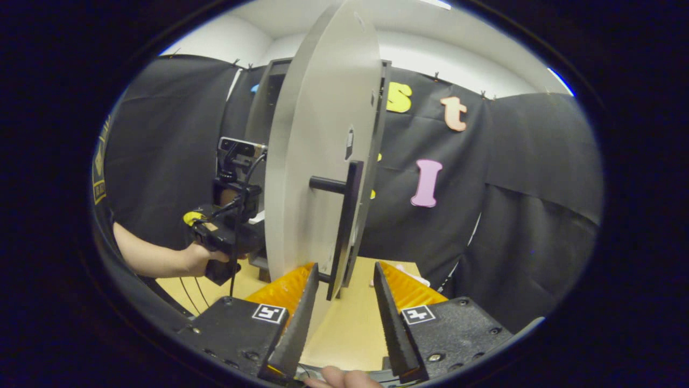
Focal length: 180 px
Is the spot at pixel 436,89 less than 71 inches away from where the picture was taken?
yes
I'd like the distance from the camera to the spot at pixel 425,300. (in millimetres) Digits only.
75
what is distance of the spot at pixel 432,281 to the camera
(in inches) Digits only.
42.6
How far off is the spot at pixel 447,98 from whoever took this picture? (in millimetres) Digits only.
819
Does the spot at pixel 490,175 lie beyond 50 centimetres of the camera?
yes
